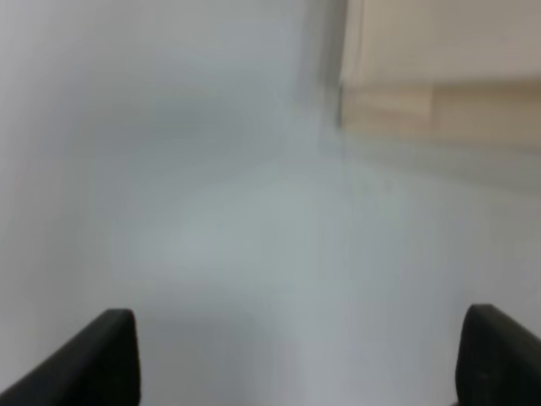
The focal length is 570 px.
**Question:** What is the distance between the camera and the surface at 490,178? Report lengths in centimetres.
**Answer:** 38.2cm

**Question:** hey which is further back, the surface at 295,29 or the surface at 341,357
**Answer:** the surface at 295,29

**Question:** Range to the surface at 492,111? Report lengths in centimetres.
**Answer:** 36.1cm

**Question:** Range to the surface at 73,323? Report lengths in centimetres.
**Answer:** 34.1cm

**Question:** Distance of the surface at 42,226 from camera < 60cm? Write 1 for yes and 0 for no.
**Answer:** 1

**Question:** Distance of the surface at 13,272 relative to the surface at 490,178? Report lengths in centimetres.
**Answer:** 30.7cm

**Question:** Distance from the surface at 295,29 to the surface at 341,357? Report lengths in centimetres.
**Answer:** 23.4cm

